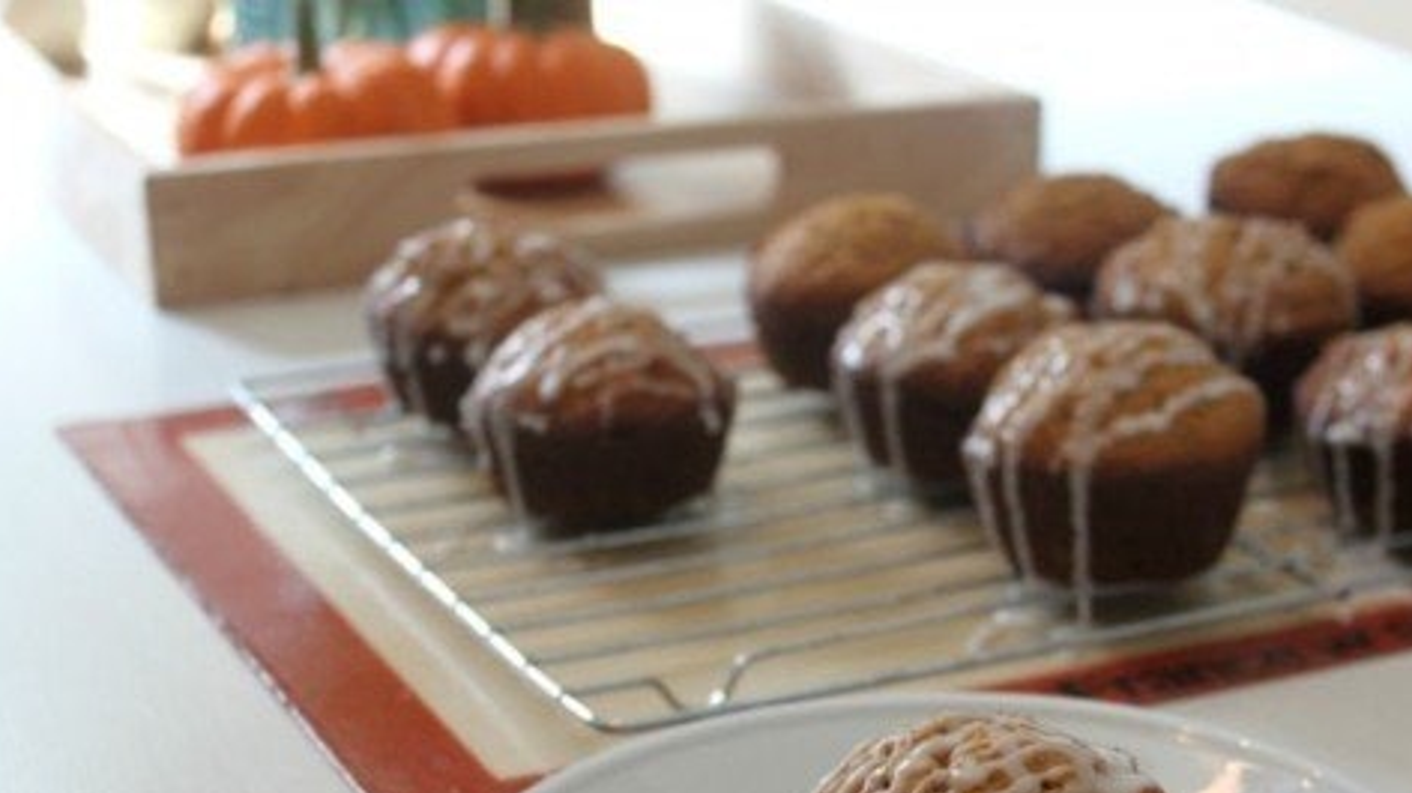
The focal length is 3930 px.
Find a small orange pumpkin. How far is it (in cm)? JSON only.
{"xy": [309, 100], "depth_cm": 121.2}
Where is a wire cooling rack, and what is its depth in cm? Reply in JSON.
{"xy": [895, 555], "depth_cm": 98.3}
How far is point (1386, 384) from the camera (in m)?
0.98
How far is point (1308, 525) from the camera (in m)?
1.01
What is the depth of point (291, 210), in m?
1.17
